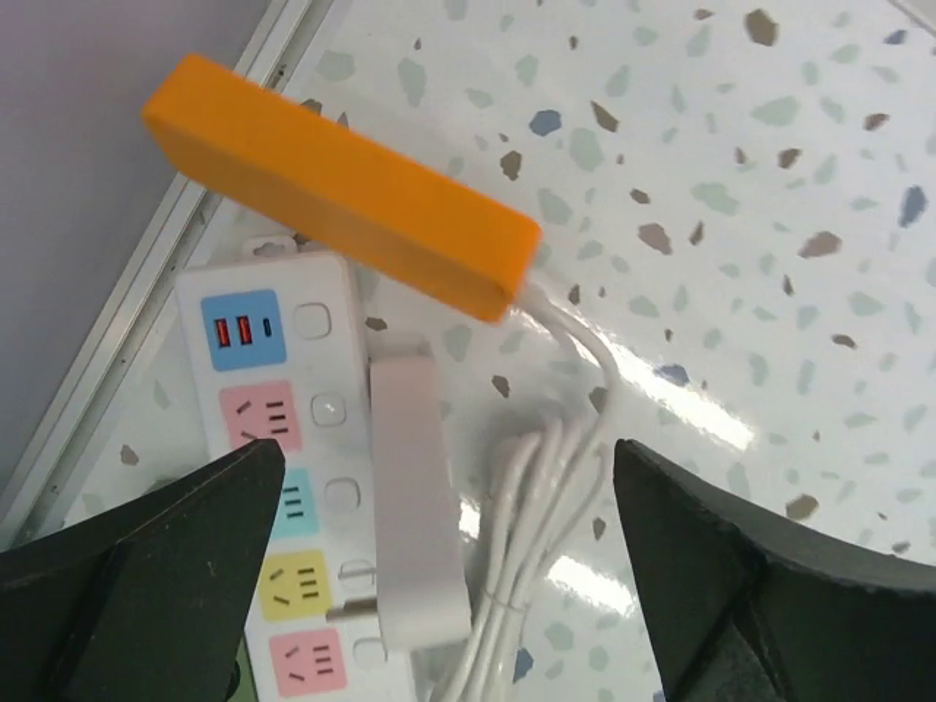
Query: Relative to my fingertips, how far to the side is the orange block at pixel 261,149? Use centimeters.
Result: 7.3 centimeters to the left
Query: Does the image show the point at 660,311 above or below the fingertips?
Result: above
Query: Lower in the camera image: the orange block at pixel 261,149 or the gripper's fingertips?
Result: the gripper's fingertips
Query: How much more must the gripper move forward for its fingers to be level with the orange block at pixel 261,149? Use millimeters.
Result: 121 millimeters
